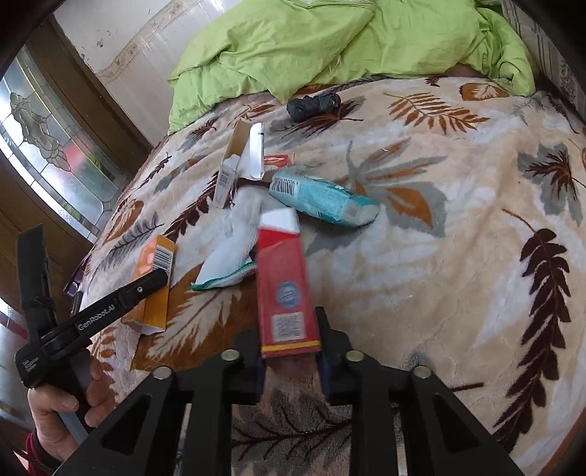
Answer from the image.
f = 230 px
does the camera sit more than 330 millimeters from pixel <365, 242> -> nope
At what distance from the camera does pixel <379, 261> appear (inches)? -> 5.8 inches, roughly.
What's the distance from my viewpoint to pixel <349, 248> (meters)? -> The camera is 0.163 meters from pixel <349, 248>.
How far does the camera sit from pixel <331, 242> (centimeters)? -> Close to 17.2 centimeters.
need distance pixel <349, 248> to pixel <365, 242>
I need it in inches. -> I'd say 0.5 inches.
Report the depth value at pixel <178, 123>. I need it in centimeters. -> I'd estimate 57.8 centimeters.
